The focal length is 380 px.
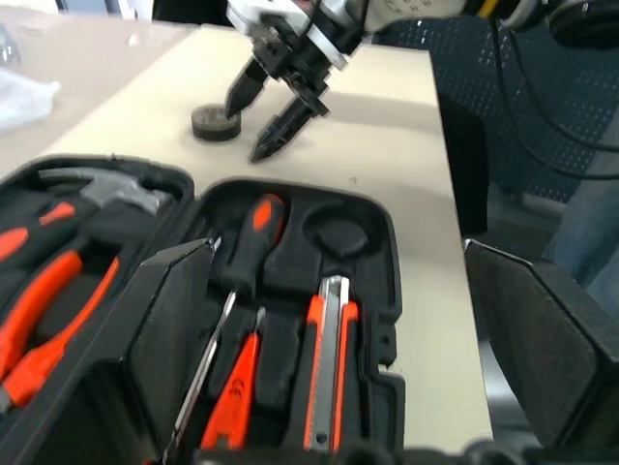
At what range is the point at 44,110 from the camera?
389 millimetres

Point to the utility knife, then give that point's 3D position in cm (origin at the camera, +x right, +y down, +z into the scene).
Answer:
(329, 359), at (1.0, 6.7, 19.9)

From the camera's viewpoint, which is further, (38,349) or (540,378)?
(38,349)

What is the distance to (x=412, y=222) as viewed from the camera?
315 mm

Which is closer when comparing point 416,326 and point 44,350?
point 44,350

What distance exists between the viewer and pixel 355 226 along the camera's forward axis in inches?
11.06

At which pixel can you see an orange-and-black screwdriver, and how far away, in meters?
(253, 237), 0.254 meters

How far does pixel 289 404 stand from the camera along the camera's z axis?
0.18m

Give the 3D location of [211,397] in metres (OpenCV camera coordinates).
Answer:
(-0.048, 0.081, 0.186)

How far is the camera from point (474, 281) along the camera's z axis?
0.10 metres

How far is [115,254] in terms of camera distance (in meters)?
0.25

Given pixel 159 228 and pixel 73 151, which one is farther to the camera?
pixel 73 151

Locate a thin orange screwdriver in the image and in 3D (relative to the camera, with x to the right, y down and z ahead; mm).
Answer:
(233, 397), at (-36, 79, 182)

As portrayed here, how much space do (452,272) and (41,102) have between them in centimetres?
43.2

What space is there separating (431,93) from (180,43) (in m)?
0.37

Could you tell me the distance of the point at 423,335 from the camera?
236 mm

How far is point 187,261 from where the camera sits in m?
0.08

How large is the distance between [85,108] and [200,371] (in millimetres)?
338

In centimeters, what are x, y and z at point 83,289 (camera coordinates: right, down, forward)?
(-13.3, 3.4, 22.3)

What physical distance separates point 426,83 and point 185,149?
0.35 m
